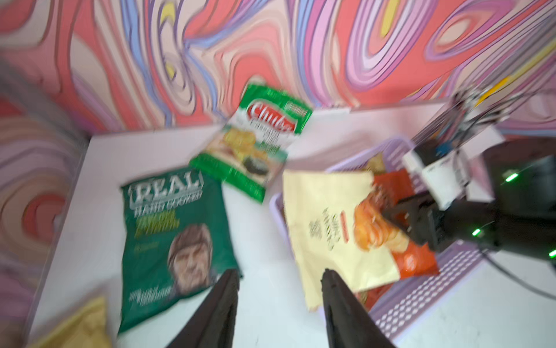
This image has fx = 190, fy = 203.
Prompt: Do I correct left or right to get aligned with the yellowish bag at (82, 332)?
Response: left

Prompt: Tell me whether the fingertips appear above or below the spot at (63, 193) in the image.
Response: Below.

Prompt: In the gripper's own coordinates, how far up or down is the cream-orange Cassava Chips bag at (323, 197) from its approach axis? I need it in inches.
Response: down 4.7

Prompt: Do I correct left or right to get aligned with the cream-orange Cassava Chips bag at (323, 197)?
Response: right

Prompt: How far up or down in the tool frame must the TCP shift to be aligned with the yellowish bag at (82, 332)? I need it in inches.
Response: down 9.0

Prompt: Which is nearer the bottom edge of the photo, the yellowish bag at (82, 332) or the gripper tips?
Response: The yellowish bag at (82, 332).

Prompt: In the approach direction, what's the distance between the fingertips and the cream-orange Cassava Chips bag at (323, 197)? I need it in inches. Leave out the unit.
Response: 9.6

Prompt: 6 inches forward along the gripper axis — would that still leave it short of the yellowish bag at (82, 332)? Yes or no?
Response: No.

